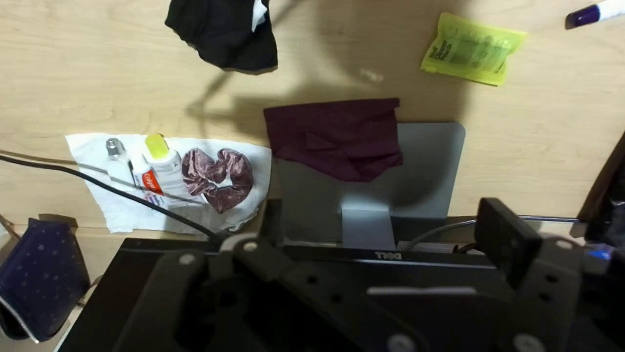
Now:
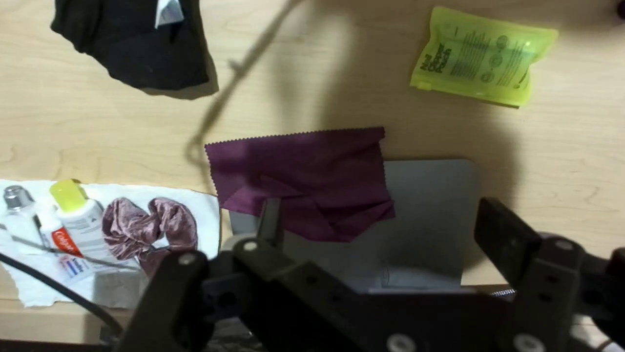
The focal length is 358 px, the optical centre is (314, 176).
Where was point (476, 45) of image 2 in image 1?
[469, 41]
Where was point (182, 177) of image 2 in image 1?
[244, 133]
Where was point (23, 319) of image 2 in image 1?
[109, 241]
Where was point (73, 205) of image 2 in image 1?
[160, 153]
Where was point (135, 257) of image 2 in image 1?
[202, 194]
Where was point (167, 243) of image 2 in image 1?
[231, 183]
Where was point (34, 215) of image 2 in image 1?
[128, 161]
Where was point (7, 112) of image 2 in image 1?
[111, 81]
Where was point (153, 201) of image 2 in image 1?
[221, 151]
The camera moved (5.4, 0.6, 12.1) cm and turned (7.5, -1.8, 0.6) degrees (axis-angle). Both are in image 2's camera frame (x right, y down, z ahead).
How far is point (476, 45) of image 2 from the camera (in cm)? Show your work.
In image 1: (469, 41)
Lens distortion: small
Without the rotation = (469, 41) rotated by (-7.5, 1.8, -0.6) degrees = (475, 89)
Disparity in y = 89 - 45 = 44 px
Pixels from centre = 89 - 176 = -87 px
Depth = (focal length * move down - pixels from centre * move ahead) / disparity = (358 * 0.6 - (-87) * 12.1) / 44 = (214.8 - (-1052.7)) / 44 = 1267.5 / 44 = 28.8 cm
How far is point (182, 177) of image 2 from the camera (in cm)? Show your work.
In image 1: (244, 133)
Lens distortion: small
Without the rotation = (244, 133) rotated by (-7.5, 1.8, -0.6) degrees = (256, 181)
Disparity in x = 256 - 182 = 74 px
Pixels from centre = 256 - 314 = -58 px
Depth = (focal length * move right - pixels from centre * move ahead) / disparity = (358 * 5.4 - (-58) * 12.1) / 74 = (1933.2 - (-701.8)) / 74 = 2635 / 74 = 35.6 cm
